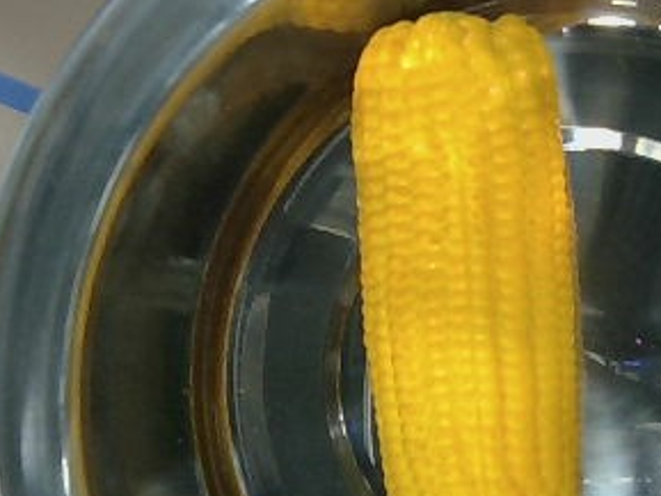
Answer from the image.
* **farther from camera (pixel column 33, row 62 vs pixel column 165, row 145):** pixel column 33, row 62
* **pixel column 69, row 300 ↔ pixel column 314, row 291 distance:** 3.3 inches
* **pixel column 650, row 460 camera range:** 10.7 inches
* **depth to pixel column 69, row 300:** 9.0 inches
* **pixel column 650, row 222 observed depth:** 10.8 inches
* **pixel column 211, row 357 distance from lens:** 11.1 inches
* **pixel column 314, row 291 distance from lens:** 11.6 inches
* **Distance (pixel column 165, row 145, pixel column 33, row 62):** 6.3 inches
